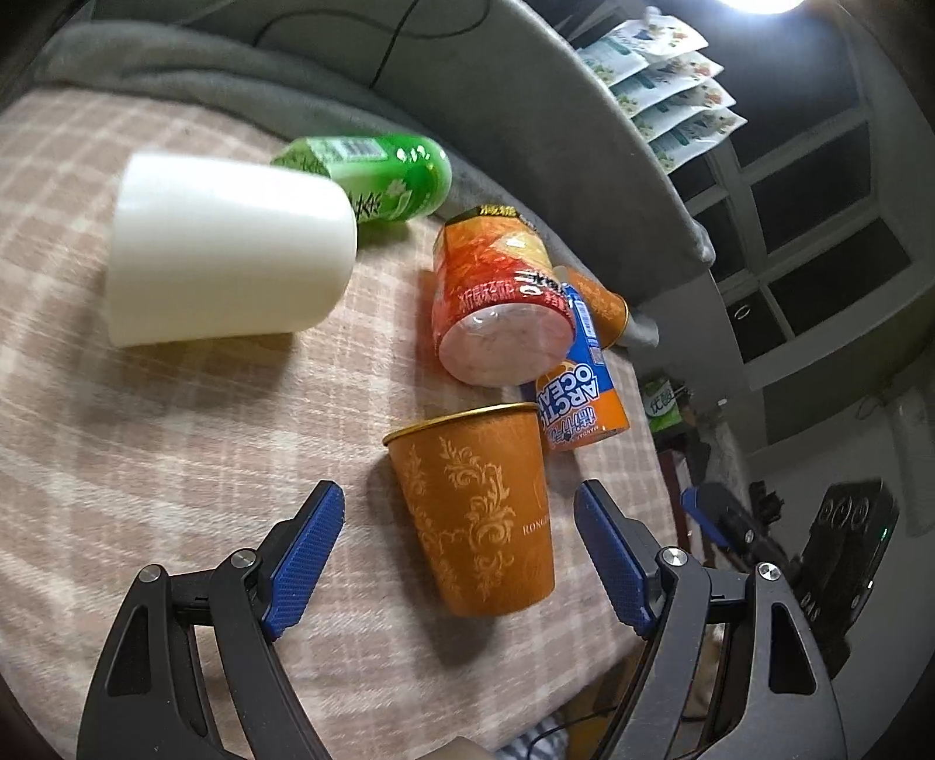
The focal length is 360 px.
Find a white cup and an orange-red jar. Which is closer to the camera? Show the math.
White cup: pixel (228, 257), depth ≈ 9.1 cm
Orange-red jar: pixel (497, 304), depth ≈ 17.3 cm
Depths: 9.1 < 17.3
Answer: white cup
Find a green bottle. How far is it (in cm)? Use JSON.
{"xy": [374, 175], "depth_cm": 16.9}
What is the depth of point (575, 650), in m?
0.199
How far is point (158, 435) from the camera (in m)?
0.101
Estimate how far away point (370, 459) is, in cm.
16.6
